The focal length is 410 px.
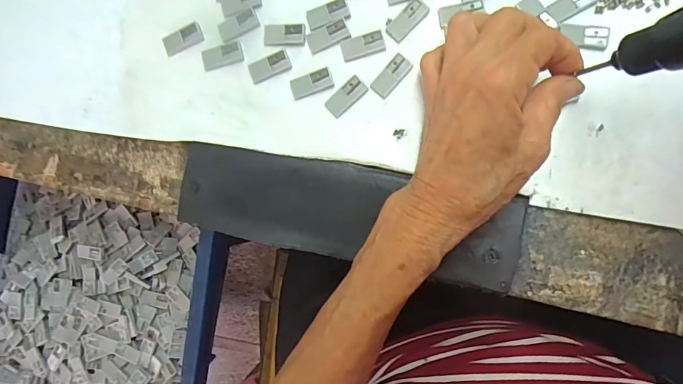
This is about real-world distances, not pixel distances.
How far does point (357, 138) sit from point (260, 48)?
0.09 m

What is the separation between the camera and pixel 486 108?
0.18 m

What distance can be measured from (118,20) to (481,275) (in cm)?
30.0

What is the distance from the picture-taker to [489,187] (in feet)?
0.63

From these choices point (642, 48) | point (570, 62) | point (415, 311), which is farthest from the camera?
point (415, 311)

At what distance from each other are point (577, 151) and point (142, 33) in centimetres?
29.7

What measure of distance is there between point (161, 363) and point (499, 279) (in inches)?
13.78

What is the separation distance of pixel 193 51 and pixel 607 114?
26.7 centimetres

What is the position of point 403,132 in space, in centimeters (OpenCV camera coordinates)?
(3.9, -3.8, 26.0)

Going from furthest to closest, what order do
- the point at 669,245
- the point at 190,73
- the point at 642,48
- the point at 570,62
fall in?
the point at 190,73
the point at 669,245
the point at 570,62
the point at 642,48

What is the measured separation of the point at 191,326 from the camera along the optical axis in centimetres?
37.8

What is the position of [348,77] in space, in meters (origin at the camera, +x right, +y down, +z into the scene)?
(0.005, -0.075, 0.268)

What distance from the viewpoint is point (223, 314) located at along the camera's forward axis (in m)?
0.95

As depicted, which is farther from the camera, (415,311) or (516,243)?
(415,311)

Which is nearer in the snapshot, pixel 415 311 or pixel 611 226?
pixel 611 226

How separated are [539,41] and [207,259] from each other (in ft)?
1.05

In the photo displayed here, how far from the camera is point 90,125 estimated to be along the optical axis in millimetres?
290

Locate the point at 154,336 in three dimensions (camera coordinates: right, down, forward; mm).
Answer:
(-188, 146, 413)

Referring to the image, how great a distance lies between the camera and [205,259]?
38.4 cm

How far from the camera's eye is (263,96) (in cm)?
27.5

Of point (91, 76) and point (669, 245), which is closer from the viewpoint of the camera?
point (669, 245)

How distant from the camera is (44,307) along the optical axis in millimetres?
429

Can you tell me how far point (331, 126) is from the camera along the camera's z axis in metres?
0.27
